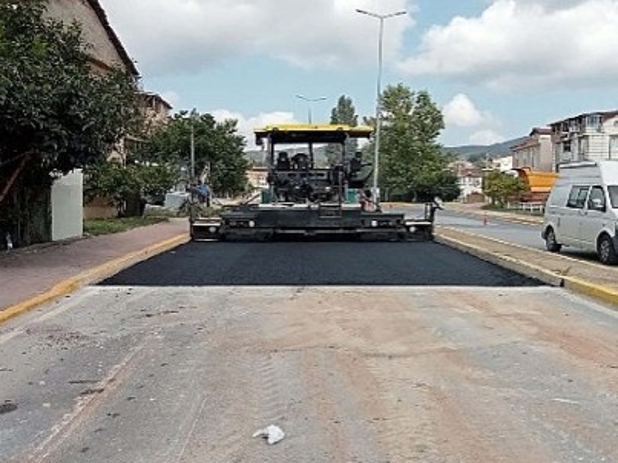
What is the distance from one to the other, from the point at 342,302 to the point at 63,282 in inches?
173

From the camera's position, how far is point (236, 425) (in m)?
6.06

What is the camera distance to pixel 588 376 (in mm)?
7387

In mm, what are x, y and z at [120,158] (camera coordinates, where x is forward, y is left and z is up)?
(37347, 7479, 2892)

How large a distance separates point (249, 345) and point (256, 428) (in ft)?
9.61

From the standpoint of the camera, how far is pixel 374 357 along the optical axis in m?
8.17

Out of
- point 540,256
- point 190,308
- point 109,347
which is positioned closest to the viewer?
point 109,347

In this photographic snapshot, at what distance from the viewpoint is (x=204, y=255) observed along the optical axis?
19.8 m

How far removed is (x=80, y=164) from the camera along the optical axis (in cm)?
1645

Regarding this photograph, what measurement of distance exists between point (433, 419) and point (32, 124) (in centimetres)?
1022

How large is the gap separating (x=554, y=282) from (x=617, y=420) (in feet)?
26.6

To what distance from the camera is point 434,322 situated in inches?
400

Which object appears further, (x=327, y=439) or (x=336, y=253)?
(x=336, y=253)

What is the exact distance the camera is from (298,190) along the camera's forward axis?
24.9m

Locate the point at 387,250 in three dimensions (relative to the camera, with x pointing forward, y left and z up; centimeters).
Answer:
(2081, -176, -43)

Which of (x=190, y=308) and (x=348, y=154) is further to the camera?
(x=348, y=154)

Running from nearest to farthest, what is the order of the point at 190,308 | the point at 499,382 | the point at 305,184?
the point at 499,382, the point at 190,308, the point at 305,184

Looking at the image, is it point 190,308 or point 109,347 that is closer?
point 109,347

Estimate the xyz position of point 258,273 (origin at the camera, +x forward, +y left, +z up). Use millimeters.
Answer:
(15502, 839, -703)

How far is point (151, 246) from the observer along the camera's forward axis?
2132 centimetres

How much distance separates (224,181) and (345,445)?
50851mm

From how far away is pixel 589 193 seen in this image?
19.6 m

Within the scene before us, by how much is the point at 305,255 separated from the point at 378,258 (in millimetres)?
1699
